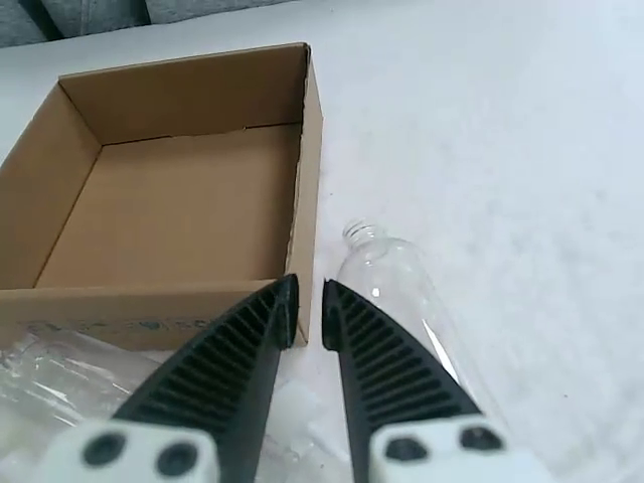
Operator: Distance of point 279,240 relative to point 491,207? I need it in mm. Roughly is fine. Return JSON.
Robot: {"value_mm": 128}
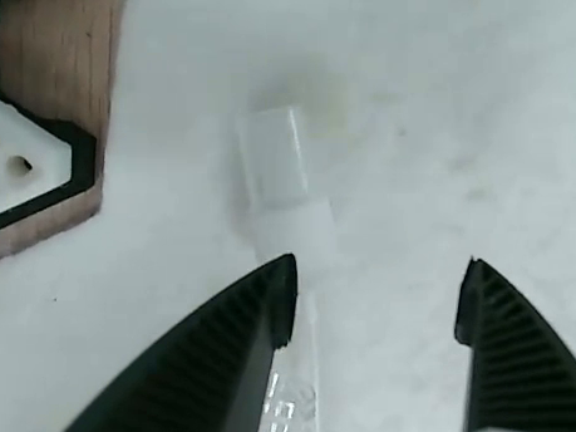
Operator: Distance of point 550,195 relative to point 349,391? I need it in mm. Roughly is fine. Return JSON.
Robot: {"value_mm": 90}
